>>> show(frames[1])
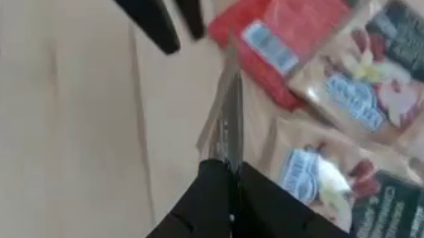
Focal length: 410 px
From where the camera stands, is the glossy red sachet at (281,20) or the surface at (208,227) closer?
surface at (208,227)

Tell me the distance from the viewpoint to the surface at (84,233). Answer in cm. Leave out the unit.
19.0

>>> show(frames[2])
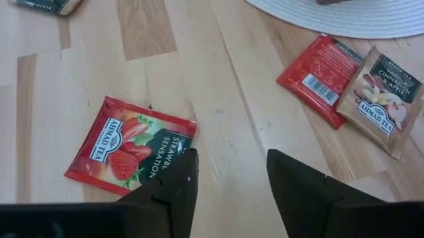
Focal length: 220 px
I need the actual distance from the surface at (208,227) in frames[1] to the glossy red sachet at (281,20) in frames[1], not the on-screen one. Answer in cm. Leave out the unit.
17.0

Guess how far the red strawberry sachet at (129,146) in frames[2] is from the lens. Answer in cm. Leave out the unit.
15.7

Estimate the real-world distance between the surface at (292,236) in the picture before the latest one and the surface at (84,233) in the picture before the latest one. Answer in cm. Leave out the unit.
14.7

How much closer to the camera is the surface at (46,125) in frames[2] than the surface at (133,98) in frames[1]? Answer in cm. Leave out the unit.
4.6

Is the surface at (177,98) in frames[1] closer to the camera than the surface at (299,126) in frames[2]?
no

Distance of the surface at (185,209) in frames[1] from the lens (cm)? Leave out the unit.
7.7

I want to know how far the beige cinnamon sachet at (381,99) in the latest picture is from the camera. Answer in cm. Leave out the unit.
17.5

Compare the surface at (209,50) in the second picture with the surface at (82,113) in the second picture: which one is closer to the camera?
surface at (82,113) in the second picture

